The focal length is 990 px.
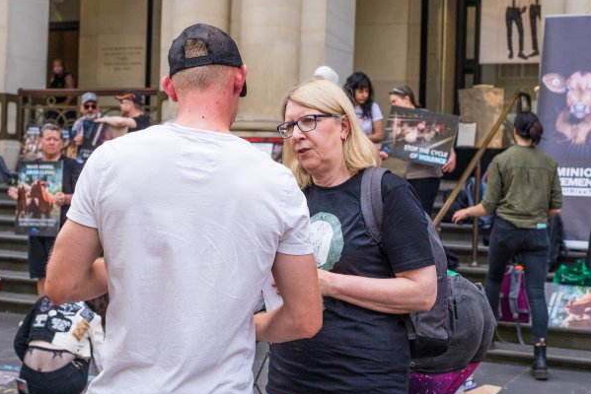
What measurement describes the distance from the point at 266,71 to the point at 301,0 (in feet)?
3.27

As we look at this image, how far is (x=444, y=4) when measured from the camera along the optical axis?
52.4 feet

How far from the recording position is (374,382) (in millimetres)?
3094

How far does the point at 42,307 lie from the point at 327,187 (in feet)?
12.0

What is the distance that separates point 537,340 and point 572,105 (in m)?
2.66

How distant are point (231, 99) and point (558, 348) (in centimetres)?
680

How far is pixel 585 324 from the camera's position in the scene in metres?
8.66

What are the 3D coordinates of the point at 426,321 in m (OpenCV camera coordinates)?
(0.43, 0.41, 3.25)

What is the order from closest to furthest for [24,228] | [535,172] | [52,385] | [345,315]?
1. [345,315]
2. [52,385]
3. [535,172]
4. [24,228]

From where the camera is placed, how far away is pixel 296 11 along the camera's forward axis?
1220 centimetres

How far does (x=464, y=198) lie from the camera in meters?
11.3

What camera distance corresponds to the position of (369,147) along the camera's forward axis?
337cm

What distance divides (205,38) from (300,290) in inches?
26.6

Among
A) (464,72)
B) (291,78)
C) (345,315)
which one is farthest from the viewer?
(464,72)

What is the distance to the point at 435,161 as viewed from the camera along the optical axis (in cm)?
905

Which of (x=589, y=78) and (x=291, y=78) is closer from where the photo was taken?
(x=589, y=78)

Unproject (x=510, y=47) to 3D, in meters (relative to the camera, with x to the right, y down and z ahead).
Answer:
(3.19, -2.21, 14.73)

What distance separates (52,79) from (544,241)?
11.8 metres

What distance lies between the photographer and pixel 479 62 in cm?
1545

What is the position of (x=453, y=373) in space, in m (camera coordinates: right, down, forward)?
(0.56, 0.63, 3.53)

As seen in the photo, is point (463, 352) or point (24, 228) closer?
point (463, 352)

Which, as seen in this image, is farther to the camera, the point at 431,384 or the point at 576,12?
the point at 576,12

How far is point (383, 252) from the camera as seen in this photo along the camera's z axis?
10.4 ft
